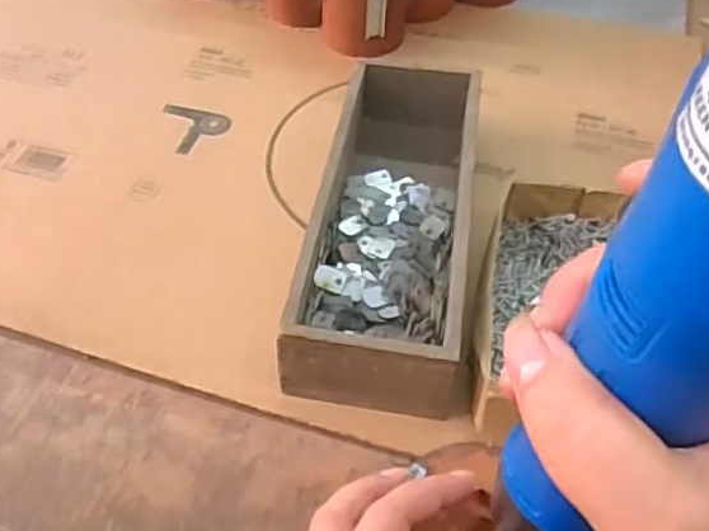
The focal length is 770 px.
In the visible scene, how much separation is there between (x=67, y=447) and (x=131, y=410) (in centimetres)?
4.3

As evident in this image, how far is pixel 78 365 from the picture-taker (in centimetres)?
49.9

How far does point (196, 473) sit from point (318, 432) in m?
0.076

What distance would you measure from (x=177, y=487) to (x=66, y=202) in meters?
0.249

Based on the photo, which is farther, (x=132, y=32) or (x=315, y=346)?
(x=132, y=32)

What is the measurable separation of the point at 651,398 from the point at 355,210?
0.402 metres

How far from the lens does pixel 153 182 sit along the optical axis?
598 millimetres

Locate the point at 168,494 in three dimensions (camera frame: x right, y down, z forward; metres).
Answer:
(-0.107, 0.131, 0.442)

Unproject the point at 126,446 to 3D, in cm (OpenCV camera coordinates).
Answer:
(-13.8, 10.9, 46.3)

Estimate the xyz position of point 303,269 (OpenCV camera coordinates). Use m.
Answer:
(-0.032, 0.002, 0.467)

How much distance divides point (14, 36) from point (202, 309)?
0.402m

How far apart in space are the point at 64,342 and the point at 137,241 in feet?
0.316

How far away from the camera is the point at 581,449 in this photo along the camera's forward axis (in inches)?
6.44

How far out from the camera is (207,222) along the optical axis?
57.5 centimetres

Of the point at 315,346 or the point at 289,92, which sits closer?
the point at 315,346

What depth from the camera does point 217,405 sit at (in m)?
0.483

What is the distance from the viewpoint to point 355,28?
70.0 cm

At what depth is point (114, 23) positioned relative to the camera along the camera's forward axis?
74.1 centimetres

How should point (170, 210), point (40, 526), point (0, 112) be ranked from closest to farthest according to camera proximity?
point (40, 526), point (170, 210), point (0, 112)

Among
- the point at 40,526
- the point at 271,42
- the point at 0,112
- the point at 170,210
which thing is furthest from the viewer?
the point at 271,42

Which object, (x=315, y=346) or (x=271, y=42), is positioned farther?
(x=271, y=42)

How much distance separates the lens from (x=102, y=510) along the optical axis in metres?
0.432

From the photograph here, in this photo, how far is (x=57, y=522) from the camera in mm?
426
